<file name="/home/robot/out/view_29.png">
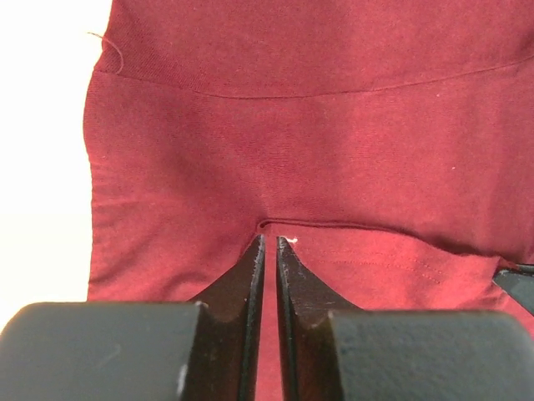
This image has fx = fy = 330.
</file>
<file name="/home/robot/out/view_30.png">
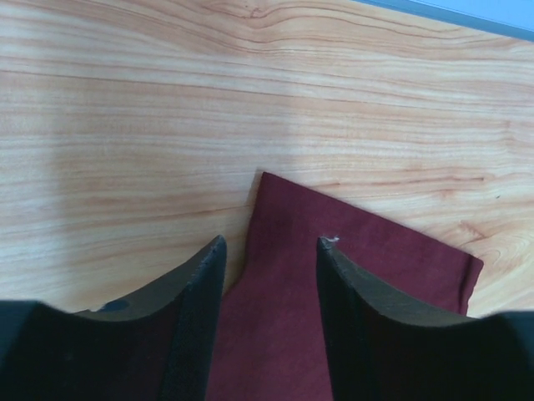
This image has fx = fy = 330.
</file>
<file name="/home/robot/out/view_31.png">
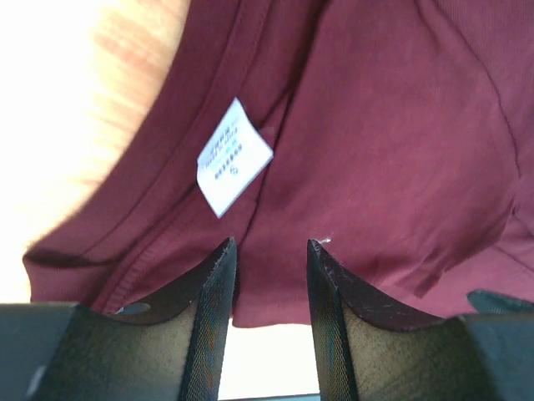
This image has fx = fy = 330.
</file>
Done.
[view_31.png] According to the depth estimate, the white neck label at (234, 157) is 12.0 cm from the camera.
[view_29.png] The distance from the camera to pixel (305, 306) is 7.5 cm.
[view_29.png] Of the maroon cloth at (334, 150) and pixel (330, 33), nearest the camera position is pixel (330, 33).
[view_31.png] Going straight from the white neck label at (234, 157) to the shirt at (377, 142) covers 8.0 cm.
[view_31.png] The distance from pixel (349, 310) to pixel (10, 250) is 13.5 cm.
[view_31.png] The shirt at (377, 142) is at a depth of 16.3 cm.
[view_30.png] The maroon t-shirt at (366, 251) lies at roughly 19.0 cm from the camera.
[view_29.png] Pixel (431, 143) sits 17.5 cm from the camera.
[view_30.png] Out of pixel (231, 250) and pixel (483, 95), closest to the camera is pixel (231, 250).
